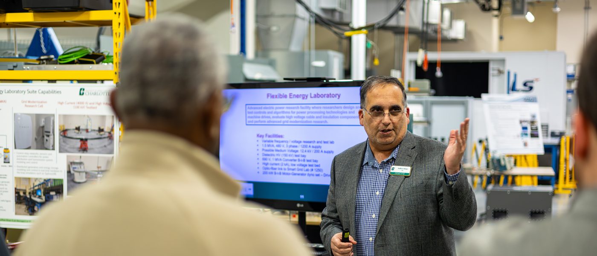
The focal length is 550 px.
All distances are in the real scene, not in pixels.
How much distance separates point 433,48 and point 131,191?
17092mm

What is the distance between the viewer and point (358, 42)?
249 inches

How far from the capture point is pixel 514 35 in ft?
54.4

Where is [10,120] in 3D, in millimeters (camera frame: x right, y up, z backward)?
(-1467, 38, -2777)

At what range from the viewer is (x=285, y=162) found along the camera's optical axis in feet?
9.11

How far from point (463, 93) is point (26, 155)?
550 inches

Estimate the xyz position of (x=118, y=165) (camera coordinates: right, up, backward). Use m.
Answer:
(-0.29, -0.06, -0.88)

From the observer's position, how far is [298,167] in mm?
2758

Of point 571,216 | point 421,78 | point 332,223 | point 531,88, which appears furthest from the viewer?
point 421,78

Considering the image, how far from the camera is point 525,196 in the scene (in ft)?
21.6

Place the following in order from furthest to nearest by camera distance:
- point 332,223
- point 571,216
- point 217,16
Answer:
point 217,16, point 332,223, point 571,216

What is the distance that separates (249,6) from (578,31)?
36.4 ft

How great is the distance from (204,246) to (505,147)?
24.4ft

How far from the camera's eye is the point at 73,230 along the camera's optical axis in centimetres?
80

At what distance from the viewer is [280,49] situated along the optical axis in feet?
29.3

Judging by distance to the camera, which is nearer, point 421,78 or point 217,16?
point 217,16

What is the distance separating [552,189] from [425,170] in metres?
4.81

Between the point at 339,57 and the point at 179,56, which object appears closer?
the point at 179,56

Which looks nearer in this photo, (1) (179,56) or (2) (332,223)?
(1) (179,56)

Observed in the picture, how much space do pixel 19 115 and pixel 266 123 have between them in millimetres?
1249

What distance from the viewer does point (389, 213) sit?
7.67 feet

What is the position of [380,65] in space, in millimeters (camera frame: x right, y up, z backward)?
(2480, 1897, -16578)

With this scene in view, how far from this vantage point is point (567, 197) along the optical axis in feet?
33.7
